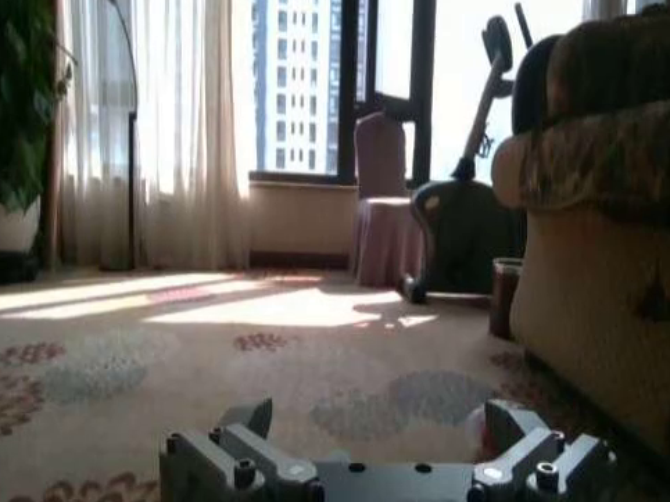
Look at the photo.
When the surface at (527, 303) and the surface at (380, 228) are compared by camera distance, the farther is the surface at (380, 228).
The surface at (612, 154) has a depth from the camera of 1.02 m.
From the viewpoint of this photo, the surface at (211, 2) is 3.22 m away.
